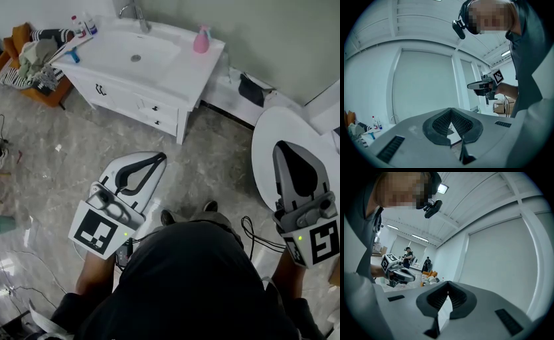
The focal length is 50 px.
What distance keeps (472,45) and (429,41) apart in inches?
55.47

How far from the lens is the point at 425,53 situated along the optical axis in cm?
114.9

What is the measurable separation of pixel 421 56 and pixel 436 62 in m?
0.435

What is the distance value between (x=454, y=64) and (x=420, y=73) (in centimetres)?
96.0

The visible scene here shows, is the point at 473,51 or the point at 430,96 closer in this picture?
the point at 430,96

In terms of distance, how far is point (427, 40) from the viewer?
1.034m

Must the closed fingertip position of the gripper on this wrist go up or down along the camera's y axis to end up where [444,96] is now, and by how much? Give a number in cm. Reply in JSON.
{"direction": "down", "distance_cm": 22.4}

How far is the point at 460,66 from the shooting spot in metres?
1.369

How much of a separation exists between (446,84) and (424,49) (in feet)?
3.713

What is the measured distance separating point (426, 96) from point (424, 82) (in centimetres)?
28.9

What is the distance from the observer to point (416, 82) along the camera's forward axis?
0.936 metres

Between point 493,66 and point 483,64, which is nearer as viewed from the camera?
point 483,64

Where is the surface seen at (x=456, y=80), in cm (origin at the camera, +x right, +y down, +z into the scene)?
(19.7, -9.5, 135.0)

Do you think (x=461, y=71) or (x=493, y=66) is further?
(x=493, y=66)

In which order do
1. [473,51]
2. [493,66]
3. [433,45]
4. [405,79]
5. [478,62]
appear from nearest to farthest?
[405,79] → [433,45] → [473,51] → [478,62] → [493,66]

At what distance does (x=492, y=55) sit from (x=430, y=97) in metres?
2.913

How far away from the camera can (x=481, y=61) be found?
6.825ft

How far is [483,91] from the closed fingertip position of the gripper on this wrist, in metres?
0.233

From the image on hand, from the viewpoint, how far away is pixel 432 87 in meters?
1.077

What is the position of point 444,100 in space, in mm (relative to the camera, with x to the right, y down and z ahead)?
(-117, 375, 1136)

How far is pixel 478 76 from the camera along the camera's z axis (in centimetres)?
171.7

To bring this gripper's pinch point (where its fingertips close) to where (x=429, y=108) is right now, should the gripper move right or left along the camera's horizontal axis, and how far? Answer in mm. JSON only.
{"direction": "left", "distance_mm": 437}

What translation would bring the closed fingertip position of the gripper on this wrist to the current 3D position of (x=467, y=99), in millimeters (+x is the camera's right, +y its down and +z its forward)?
(455, 338, 1123)

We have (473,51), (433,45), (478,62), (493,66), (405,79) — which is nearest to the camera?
(405,79)

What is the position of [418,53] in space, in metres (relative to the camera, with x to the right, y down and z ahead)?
(-0.827, -0.816, 1.052)

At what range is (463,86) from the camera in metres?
1.264

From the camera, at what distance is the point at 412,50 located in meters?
0.993
